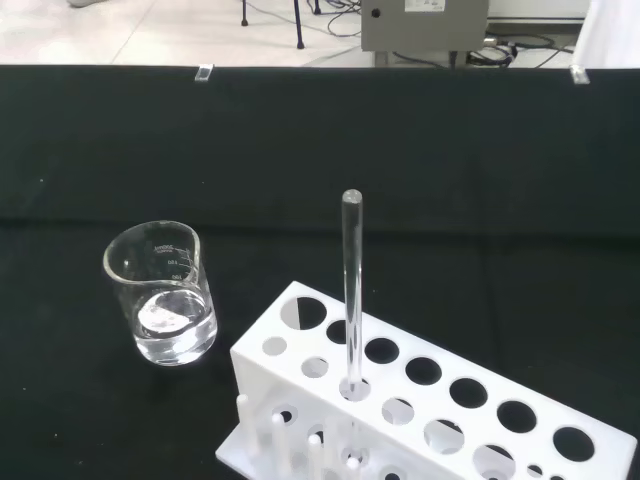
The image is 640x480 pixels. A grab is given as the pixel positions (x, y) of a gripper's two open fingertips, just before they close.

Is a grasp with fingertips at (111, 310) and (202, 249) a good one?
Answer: Yes

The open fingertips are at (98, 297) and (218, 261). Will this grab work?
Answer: Yes

